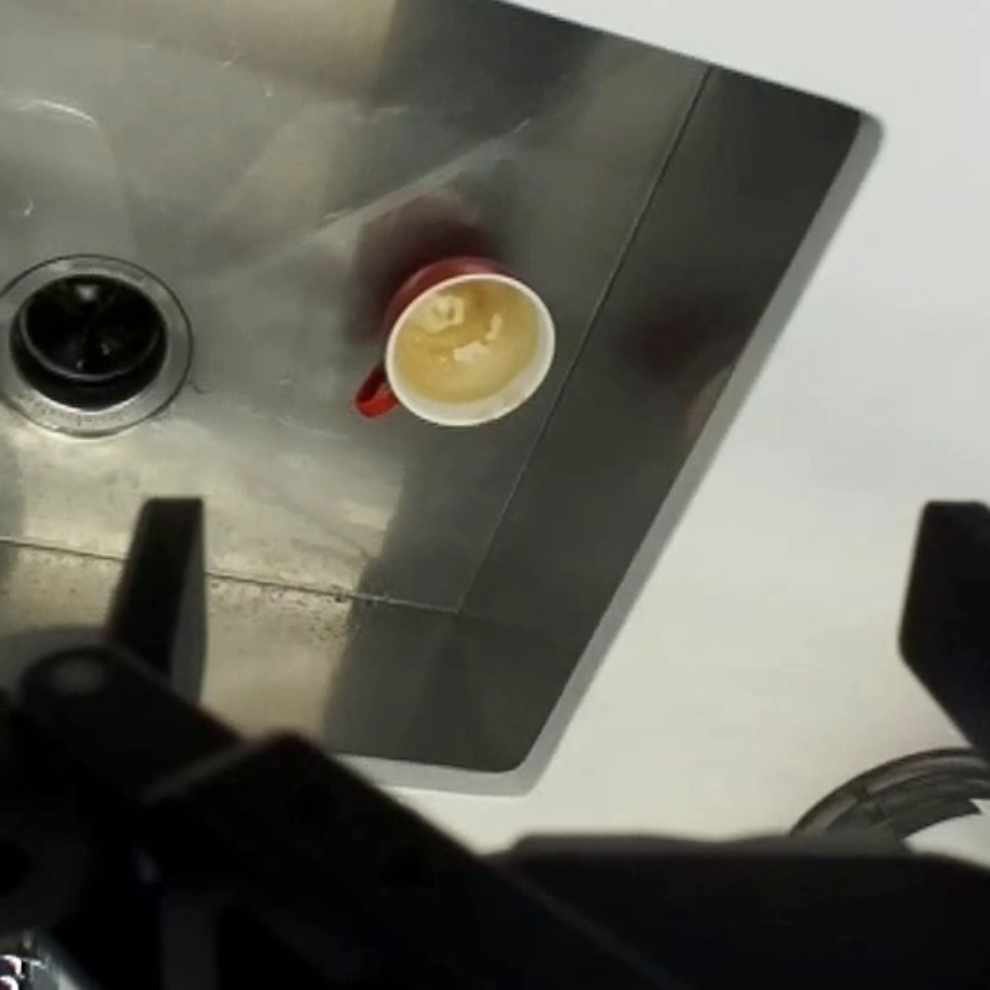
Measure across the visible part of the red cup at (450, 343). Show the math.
True span ~ 9.4 cm
Endpoints: (386, 324), (547, 372)
Span in pixels = sqrt((547 - 386)**2 + (372 - 324)**2) = 168 px
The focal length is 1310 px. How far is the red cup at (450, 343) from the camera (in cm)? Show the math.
Depth = focal length * true span / span in pixels = 1310 * 9.4 / 168 = 73.3 cm
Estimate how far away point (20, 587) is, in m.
0.769
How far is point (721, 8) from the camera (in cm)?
51.2
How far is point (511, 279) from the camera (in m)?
0.683
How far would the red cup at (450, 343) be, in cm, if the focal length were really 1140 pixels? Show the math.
Depth = focal length * true span / span in pixels = 1140 * 9.4 / 168 = 63.8 cm
